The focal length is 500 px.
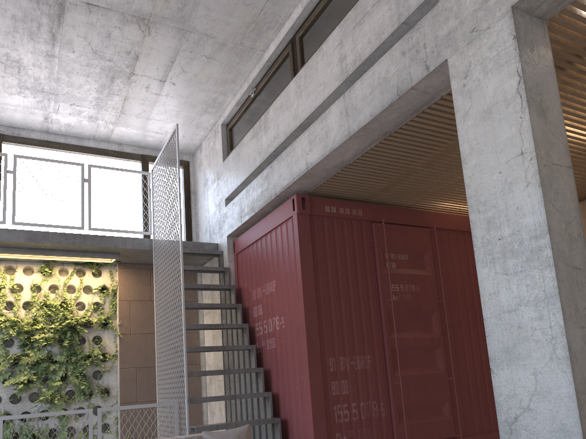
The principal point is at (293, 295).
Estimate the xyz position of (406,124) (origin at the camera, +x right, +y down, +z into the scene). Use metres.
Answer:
(0.99, -1.50, 4.39)

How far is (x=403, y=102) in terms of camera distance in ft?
13.1

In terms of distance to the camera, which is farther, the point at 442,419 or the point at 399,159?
the point at 442,419

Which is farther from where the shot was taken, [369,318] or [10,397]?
[10,397]

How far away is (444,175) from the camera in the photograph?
5562 mm

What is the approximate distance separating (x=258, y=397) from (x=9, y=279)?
3931 mm

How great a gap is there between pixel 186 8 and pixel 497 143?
392cm

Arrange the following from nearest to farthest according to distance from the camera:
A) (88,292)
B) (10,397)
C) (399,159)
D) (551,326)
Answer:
(551,326) < (399,159) < (10,397) < (88,292)

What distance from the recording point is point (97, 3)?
519 centimetres

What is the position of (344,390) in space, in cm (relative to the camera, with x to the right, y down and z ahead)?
(56, 104, 546)

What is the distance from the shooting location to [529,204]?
2884 mm

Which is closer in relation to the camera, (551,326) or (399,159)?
(551,326)

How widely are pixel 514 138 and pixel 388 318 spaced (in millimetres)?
3156

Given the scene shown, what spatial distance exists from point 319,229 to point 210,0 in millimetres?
2659

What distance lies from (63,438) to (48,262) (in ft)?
8.24

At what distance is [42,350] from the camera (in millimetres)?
6992

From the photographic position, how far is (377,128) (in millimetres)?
4394

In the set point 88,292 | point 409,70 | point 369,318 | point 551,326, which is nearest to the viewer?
point 551,326

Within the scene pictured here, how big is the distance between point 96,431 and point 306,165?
349 cm

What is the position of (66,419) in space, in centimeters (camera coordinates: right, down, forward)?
(-316, 173, 700)

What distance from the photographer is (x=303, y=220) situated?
5.60 meters

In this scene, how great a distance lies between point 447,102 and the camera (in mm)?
4046

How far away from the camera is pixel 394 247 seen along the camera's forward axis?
6137mm
